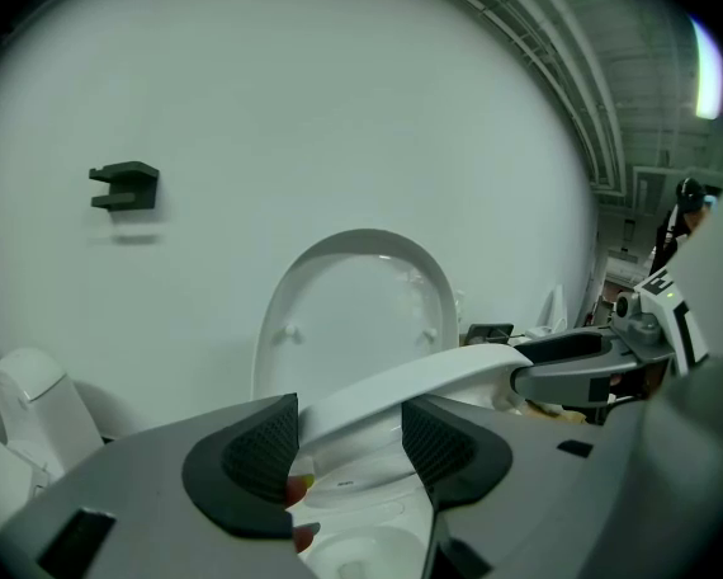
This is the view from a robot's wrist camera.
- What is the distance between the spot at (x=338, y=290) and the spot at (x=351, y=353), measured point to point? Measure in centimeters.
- Around 11.1 cm, point to point.
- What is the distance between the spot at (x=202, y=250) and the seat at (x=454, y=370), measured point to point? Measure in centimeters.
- Around 54.4 cm, point to point.
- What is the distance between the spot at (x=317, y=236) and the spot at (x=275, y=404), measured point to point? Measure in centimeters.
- Around 46.2 cm, point to point.
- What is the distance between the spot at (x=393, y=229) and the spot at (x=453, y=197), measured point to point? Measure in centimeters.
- Around 27.5 cm, point to point.
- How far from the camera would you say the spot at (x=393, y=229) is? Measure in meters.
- Roughly 0.559 m.
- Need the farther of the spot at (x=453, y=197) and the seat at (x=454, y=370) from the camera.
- The spot at (x=453, y=197) is further away.
